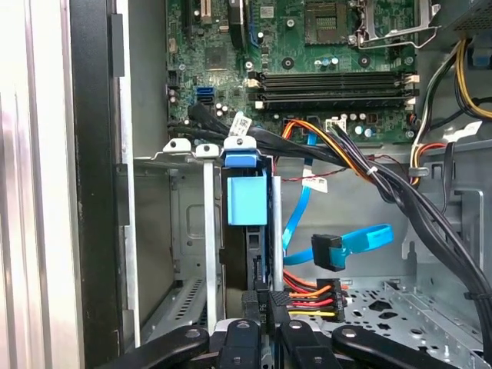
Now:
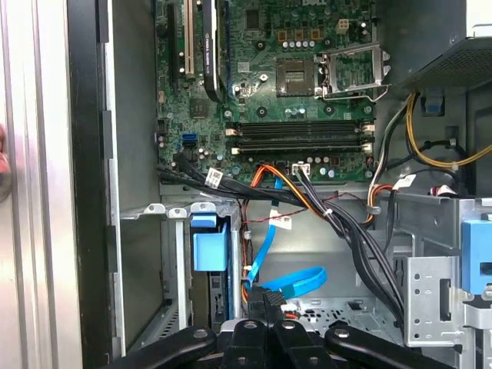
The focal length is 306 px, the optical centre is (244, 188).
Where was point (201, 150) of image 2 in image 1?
[218, 105]
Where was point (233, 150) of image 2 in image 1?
[257, 103]
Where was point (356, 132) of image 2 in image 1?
[396, 86]
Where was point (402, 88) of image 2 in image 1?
[453, 30]
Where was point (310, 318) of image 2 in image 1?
[345, 298]
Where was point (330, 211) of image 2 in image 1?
[375, 169]
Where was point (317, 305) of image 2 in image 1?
[349, 285]
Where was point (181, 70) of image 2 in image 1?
[196, 13]
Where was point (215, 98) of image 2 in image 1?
[239, 38]
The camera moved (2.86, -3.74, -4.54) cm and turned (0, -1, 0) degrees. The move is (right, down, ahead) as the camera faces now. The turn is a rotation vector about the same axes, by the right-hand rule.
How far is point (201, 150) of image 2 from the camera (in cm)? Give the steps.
Match in image 1: (218, 105)
Lens distortion: small
Corrected for the turn = (218, 105) rotated by (0, 1, 0) degrees = (223, 105)
Shift in y = 105 - 150 = -45 px
Pixels from centre = 105 - 188 = -83 px
Depth = (focal length * move down - pixels from centre * move ahead) / shift = (306 * (-3.74) - (-83) * (-4.54)) / (-45) = (-1144.44 - 376.82) / (-45) = -1521.26 / (-45) = 33.8 cm
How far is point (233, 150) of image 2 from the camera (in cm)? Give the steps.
Match in image 1: (257, 103)
Lens distortion: small
Corrected for the turn = (257, 103) rotated by (0, 1, 0) degrees = (262, 103)
Shift in y = 103 - 150 = -47 px
Pixels from centre = 103 - 188 = -85 px
Depth = (focal length * move down - pixels from centre * move ahead) / shift = (306 * (-3.74) - (-85) * (-4.54)) / (-47) = (-1144.44 - 385.9) / (-47) = -1530.34 / (-47) = 32.6 cm
